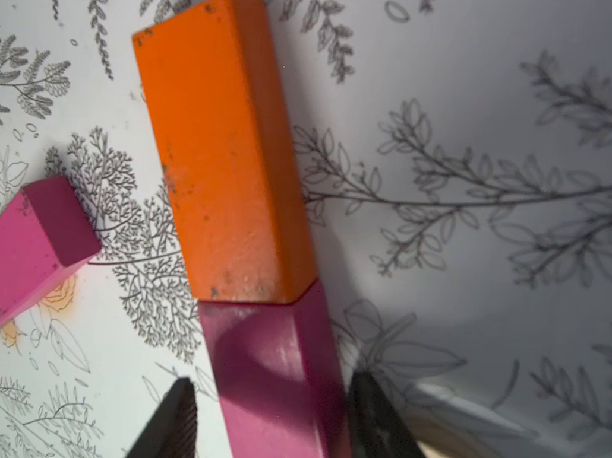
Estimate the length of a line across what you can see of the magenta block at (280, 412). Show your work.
Actual size ≈ 2.9 cm
Opposite edges: (226, 424), (344, 400)
Apparent size = √((344 - 226)² + (424 - 400)²) = 120 px
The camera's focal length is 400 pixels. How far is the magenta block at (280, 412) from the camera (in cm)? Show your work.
Depth = focal length · actual size / apparent size = 400 · 2.9 / 120 = 9.7 cm
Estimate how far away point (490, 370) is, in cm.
7.9
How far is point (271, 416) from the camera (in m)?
0.089
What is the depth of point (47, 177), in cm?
14.2
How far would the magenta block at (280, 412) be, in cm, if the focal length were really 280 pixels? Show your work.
Depth = focal length · actual size / apparent size = 280 · 2.9 / 120 = 6.8 cm
